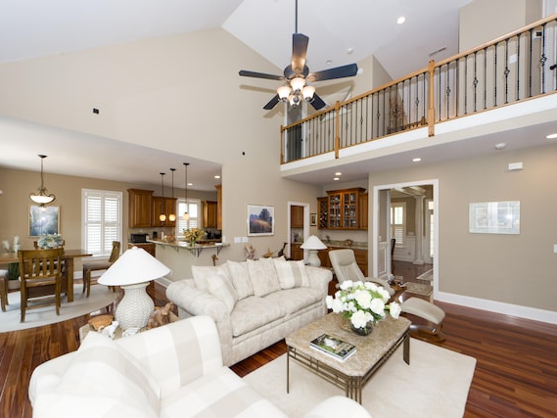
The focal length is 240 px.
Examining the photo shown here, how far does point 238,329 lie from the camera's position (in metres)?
2.39

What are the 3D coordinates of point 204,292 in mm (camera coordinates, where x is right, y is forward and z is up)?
(-821, 2597, -909)

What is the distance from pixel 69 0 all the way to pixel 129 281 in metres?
2.56

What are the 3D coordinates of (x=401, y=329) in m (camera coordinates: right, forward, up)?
(1.18, 2.37, -1.16)

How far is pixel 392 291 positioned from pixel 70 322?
479 cm

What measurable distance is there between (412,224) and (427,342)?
660cm

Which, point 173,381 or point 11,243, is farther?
point 11,243

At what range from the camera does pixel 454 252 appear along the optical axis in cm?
463

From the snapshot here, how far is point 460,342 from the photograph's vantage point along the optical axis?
307 cm

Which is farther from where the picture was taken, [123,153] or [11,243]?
[11,243]

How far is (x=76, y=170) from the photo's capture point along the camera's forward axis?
569 cm

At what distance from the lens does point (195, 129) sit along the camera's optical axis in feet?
14.9

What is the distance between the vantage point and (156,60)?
3.91 metres

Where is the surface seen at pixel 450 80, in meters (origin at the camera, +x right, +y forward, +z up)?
(4.17, 6.03, 3.12)

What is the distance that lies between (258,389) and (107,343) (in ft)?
4.85

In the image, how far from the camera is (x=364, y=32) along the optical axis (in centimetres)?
517

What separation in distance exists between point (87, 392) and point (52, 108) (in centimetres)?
362

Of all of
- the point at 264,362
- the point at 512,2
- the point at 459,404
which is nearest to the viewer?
the point at 459,404

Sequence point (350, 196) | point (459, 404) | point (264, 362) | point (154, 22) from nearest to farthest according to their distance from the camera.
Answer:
point (459, 404) → point (264, 362) → point (154, 22) → point (350, 196)

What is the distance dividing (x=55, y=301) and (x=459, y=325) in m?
6.45

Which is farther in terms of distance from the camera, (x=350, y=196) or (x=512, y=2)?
(x=350, y=196)

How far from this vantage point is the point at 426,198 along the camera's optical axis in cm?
874

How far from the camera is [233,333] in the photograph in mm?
2374
